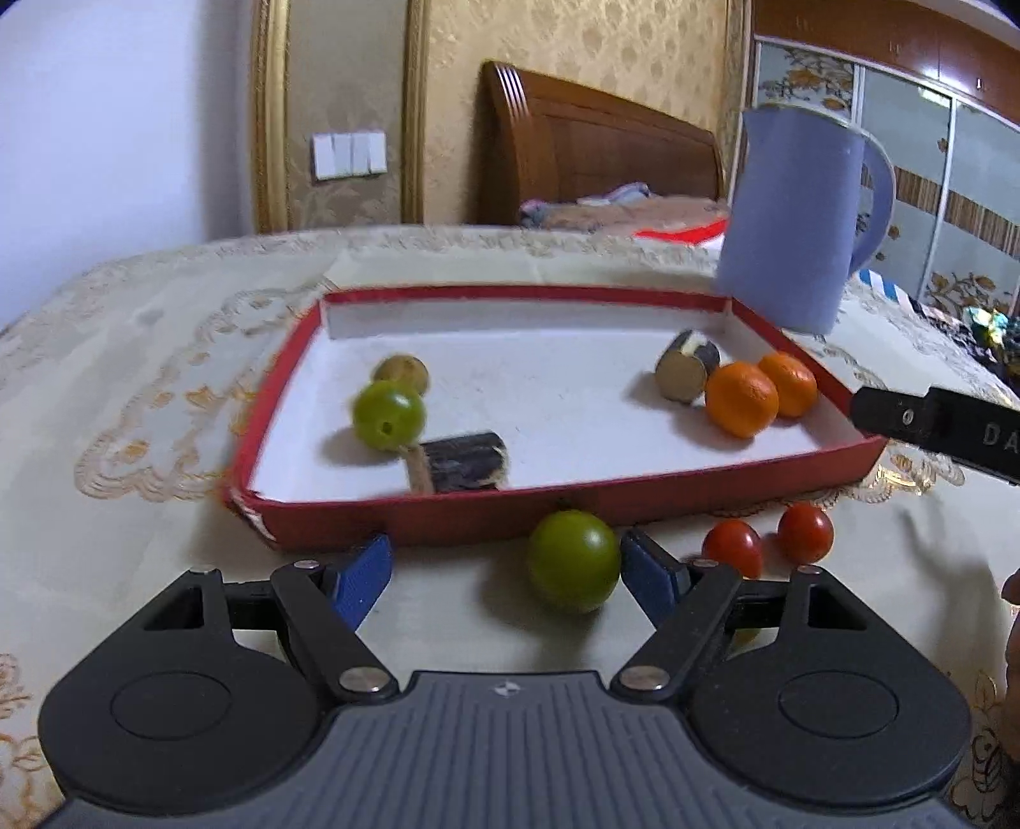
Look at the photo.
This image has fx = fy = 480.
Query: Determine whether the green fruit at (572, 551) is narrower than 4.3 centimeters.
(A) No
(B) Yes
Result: B
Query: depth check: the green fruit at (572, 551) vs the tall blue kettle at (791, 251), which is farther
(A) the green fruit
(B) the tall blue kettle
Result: B
